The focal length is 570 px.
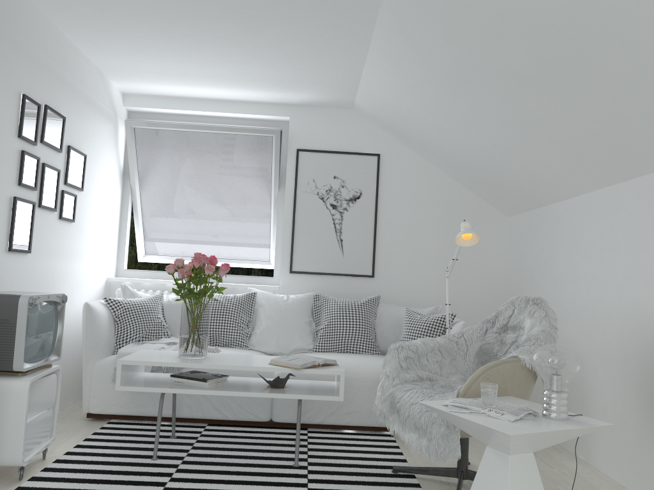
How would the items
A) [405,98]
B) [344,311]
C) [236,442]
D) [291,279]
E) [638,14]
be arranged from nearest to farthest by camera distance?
[638,14] → [236,442] → [405,98] → [344,311] → [291,279]

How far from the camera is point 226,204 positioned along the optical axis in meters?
5.08

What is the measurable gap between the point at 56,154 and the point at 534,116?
2931 millimetres

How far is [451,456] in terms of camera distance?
2.50 metres

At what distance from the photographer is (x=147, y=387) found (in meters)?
2.99

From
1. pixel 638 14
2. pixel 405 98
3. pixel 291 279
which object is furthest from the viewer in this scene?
pixel 291 279

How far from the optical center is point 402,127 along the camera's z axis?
4567 mm

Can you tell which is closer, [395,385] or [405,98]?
[395,385]

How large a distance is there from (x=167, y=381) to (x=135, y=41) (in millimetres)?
2202

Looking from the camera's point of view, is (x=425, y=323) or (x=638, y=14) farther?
(x=425, y=323)

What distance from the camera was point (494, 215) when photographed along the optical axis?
4908mm

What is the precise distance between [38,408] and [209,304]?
99 cm

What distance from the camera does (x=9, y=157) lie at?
3.08m

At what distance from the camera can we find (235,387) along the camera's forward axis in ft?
10.2

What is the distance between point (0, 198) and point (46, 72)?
0.91 metres

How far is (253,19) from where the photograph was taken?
10.8 feet

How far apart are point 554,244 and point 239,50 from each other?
254 cm

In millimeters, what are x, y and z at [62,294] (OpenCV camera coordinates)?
(-1371, 256, 2933)

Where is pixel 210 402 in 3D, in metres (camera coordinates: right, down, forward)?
(-0.76, 1.02, 3.67)

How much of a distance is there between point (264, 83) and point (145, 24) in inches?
44.5

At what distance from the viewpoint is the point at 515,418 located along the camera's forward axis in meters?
2.06

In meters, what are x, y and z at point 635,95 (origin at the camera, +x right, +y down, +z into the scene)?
(1.31, -0.64, 2.41)
